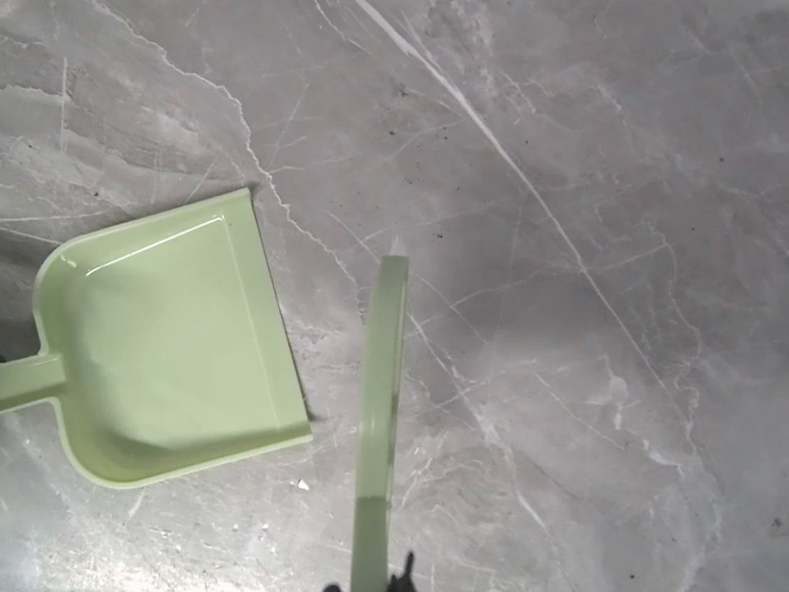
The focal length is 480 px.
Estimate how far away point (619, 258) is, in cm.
26.4
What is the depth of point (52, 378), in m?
0.229
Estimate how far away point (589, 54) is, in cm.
27.1
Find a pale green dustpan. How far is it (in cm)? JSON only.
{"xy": [161, 370], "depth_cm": 25.7}
